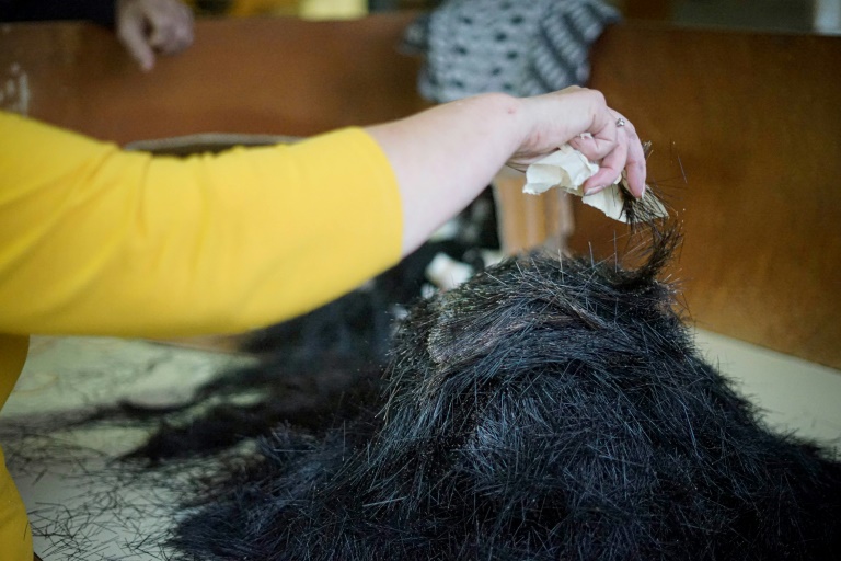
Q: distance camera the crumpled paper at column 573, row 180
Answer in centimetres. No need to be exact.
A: It's 115 cm away.
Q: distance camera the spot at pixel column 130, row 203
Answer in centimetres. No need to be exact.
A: It's 94 cm away.
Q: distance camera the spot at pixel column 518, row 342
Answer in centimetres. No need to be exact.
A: It's 122 cm away.
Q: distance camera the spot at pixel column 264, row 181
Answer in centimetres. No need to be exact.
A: It's 96 cm away.
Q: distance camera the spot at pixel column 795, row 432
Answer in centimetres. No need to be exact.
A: It's 137 cm away.
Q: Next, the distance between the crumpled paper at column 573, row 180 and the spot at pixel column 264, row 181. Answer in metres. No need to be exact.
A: Just about 0.35 m.
